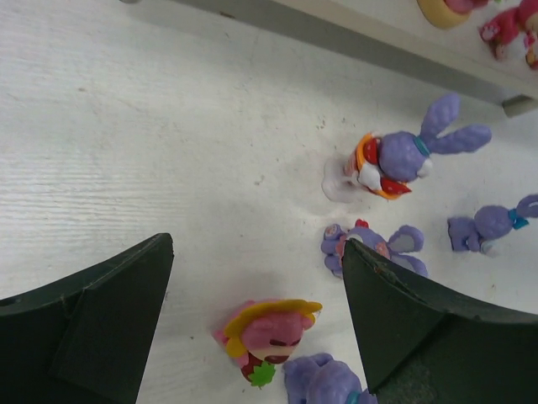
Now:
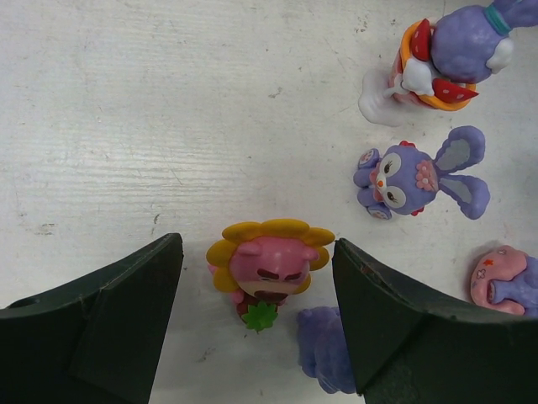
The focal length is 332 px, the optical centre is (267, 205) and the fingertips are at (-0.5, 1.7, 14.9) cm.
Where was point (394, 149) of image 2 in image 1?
[356, 230]
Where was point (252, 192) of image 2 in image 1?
[244, 264]
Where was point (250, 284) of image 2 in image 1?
[261, 351]
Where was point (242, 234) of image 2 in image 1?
[257, 313]
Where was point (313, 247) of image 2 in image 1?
[308, 316]
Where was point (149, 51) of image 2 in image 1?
[157, 149]
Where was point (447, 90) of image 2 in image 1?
[391, 187]
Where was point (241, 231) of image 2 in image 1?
[257, 310]
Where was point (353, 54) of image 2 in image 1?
[316, 146]
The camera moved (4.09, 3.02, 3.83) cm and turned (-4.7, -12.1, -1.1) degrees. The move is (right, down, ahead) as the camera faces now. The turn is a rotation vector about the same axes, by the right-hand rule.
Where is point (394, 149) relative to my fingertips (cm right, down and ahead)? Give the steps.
In image 1: (356, 230)
Lens distortion: small
With the camera's turn undone = (356, 230) rotated by (4.7, 12.1, 1.1) degrees = (436, 206)
Disparity in y = 206 - 149 = 57 px
Pixels from centre = 206 - 205 = 1 px
Depth = (focal length * move down - pixels from centre * move ahead) / disparity = (332 * 3.02 - 1 * 3.83) / 57 = (1002.64 - 3.83) / 57 = 998.81 / 57 = 17.5 cm
Right of the camera = (x - centre x) * depth / focal length = (394 - 267) * 17.5 / 332 = 6.7 cm
Down from the camera = (y - centre y) * depth / focal length = (149 - 205) * 17.5 / 332 = -3.0 cm
Offset = (right, down, depth) - fingertips = (6.7, -3.0, 17.5) - (-0.5, 1.7, 14.9) = (7.2, -4.7, 2.6) cm
Would the fingertips close on that exact spot? no
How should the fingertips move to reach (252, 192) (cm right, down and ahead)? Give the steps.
In image 1: (244, 264)
Lens distortion: small
With the camera's turn undone = (244, 264) rotated by (4.7, 12.1, 1.1) degrees = (313, 237)
Disparity in x = 313 - 252 = 61 px
Pixels from centre = 313 - 267 = 46 px
Depth = (focal length * move right - pixels from centre * move ahead) / disparity = (332 * 4.09 - 46 * 3.83) / 61 = (1357.88 - 176.18) / 61 = 1181.7 / 61 = 19.4 cm
Right of the camera = (x - centre x) * depth / focal length = (252 - 267) * 19.4 / 332 = -0.9 cm
Down from the camera = (y - centre y) * depth / focal length = (192 - 205) * 19.4 / 332 = -0.8 cm
Offset = (right, down, depth) - fingertips = (-0.9, -0.8, 19.4) - (-0.5, 1.7, 14.9) = (-0.4, -2.5, 4.5) cm
Would the fingertips close on that exact spot? no
